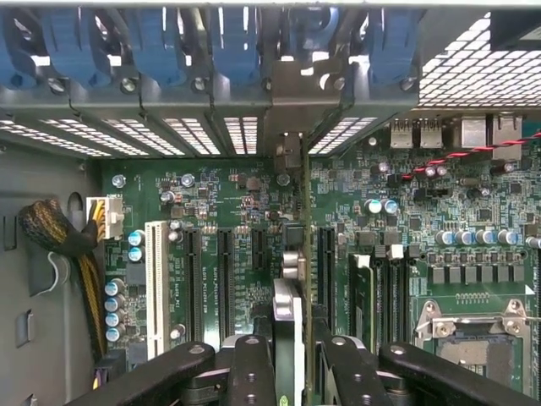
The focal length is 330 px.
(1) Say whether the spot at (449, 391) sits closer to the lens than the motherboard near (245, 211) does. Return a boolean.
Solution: true
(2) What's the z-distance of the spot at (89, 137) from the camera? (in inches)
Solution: approx. 5.4 inches
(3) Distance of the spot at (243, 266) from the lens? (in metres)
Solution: approx. 0.206 metres
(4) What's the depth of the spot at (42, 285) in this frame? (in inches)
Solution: approx. 6.1 inches
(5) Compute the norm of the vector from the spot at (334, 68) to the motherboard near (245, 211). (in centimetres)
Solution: approx. 12.1 centimetres
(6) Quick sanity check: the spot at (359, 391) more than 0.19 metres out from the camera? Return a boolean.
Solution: false
